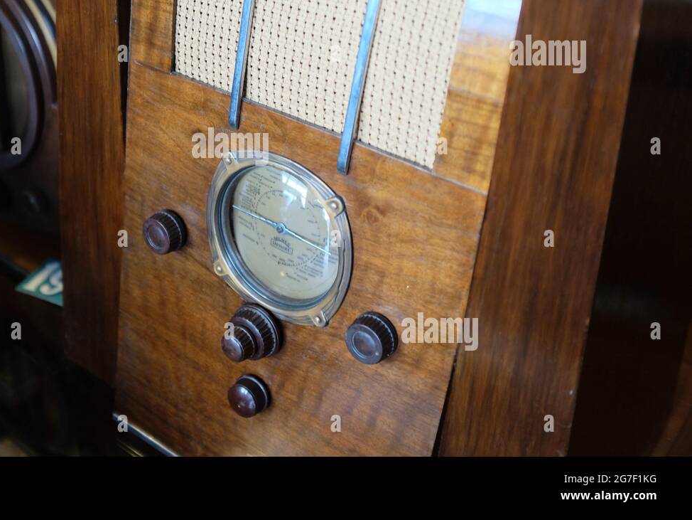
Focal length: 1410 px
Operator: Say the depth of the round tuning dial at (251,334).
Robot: 99.6 centimeters
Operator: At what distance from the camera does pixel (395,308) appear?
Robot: 93.0 centimeters
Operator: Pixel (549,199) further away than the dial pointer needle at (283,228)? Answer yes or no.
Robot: No
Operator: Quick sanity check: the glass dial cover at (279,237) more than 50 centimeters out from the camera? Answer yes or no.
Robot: Yes
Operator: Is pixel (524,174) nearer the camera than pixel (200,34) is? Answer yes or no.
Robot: Yes
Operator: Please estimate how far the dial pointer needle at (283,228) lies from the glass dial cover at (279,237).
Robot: 0.8 centimeters
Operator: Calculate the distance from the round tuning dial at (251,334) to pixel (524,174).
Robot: 24.5 centimeters
